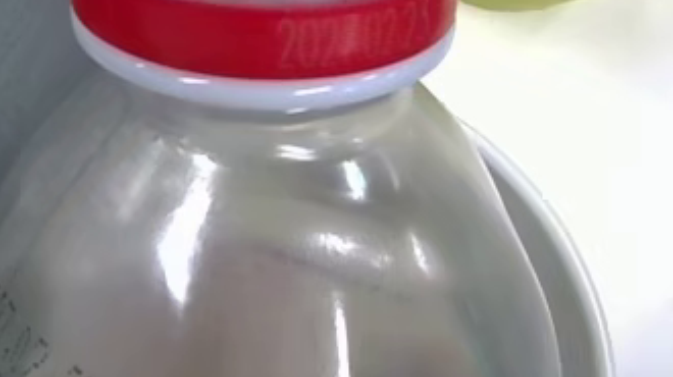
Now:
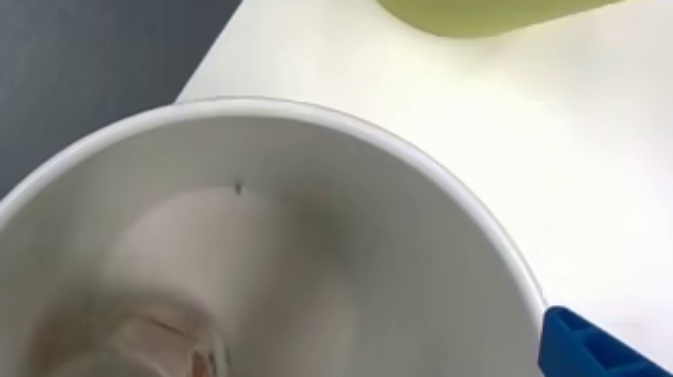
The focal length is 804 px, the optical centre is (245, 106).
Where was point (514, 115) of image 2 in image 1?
[559, 89]
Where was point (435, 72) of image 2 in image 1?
[479, 45]
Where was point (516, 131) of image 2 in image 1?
[561, 106]
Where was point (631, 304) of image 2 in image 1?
out of view
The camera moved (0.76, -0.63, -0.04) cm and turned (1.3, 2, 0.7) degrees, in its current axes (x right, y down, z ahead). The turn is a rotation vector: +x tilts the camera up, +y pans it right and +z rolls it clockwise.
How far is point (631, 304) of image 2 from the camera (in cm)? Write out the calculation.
In image 1: out of view, so can't triangulate
Depth by eye ~ 49.1 cm
